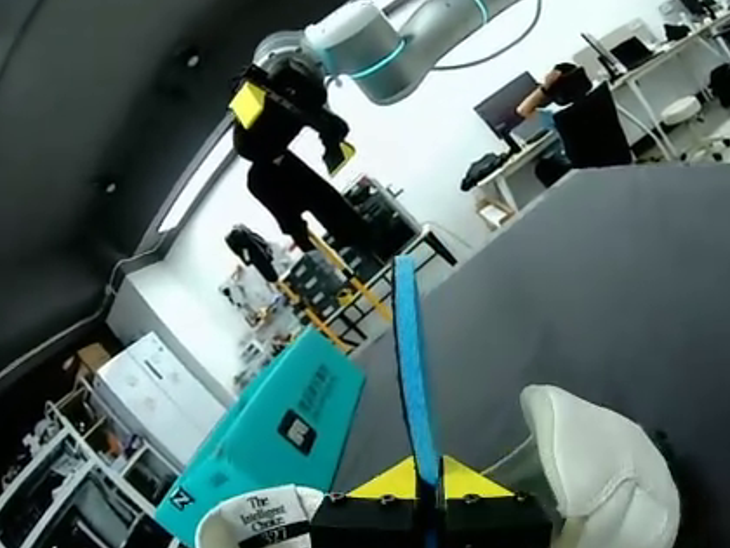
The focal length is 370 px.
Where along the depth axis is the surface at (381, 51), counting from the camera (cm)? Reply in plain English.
The camera sees the surface at (381, 51) at a depth of 45.4 cm.
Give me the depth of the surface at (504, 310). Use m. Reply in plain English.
The camera sees the surface at (504, 310) at a depth of 0.472 m.
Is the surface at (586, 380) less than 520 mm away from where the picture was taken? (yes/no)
yes
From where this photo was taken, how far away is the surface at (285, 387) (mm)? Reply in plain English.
Looking through the camera, the surface at (285, 387) is about 534 mm away.
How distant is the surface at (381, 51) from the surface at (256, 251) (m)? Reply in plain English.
In the real scene, the surface at (256, 251) and the surface at (381, 51) are separated by 2.361 m, point to point.
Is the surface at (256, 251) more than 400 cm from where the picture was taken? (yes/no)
no
